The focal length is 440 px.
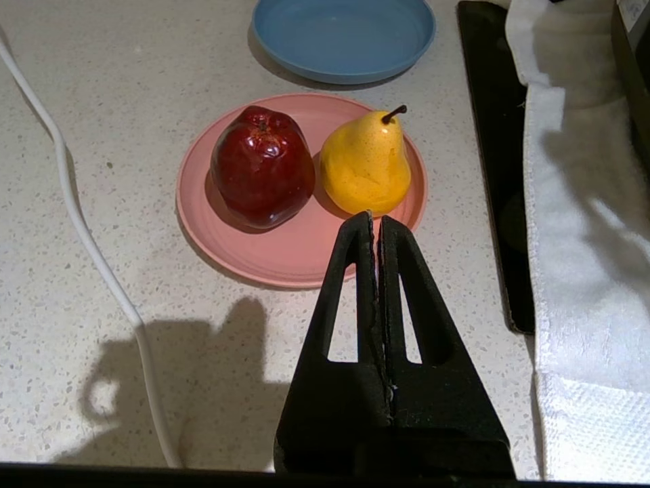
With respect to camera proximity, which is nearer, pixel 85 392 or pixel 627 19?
pixel 85 392

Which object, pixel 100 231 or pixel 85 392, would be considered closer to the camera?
pixel 85 392

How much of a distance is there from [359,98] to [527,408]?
1.045 feet

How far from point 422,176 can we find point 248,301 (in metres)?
0.176

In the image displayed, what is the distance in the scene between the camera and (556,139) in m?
0.412

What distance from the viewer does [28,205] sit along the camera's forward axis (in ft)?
1.183

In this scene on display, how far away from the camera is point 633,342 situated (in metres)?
0.303

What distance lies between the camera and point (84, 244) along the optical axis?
0.342 meters

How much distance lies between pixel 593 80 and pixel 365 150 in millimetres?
305

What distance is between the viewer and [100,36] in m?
0.488

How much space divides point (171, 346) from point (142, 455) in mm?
69

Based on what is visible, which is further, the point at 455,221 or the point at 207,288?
the point at 455,221

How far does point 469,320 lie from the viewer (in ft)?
1.050

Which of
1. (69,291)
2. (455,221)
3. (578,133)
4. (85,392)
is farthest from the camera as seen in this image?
(578,133)

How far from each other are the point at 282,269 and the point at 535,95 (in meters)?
0.311

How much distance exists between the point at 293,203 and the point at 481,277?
155mm

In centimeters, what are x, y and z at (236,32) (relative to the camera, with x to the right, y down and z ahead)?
(-10.0, -24.0, 50.3)

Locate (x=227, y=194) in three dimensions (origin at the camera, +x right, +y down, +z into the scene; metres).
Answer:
(-0.066, -0.034, 0.304)

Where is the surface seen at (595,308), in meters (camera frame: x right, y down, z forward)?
(0.197, 0.047, 0.317)

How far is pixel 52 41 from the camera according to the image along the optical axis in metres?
0.479

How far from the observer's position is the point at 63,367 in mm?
290

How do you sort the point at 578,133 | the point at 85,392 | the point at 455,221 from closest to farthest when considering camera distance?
the point at 85,392, the point at 455,221, the point at 578,133

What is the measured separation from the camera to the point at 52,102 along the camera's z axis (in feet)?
1.401
